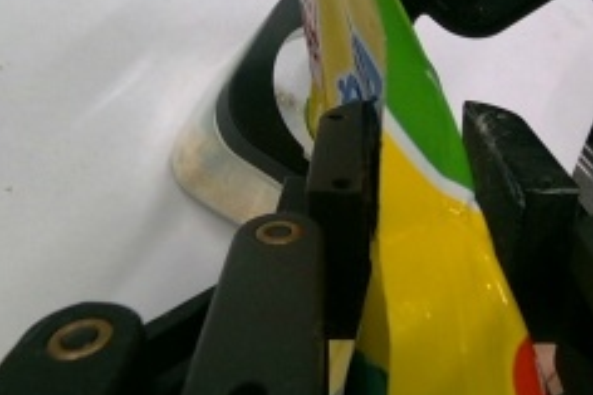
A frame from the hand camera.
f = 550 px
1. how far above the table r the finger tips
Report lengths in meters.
To bring its tips level with the table, the hand must descend 0.149 m.
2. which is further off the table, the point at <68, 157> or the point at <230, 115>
Of the point at <68, 157> and the point at <230, 115>, the point at <230, 115> is higher.
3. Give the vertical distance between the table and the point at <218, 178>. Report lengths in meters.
Relative to the table, the height of the point at <218, 178> is 0.022 m.
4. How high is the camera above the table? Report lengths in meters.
The lens's height over the table is 0.235 m.
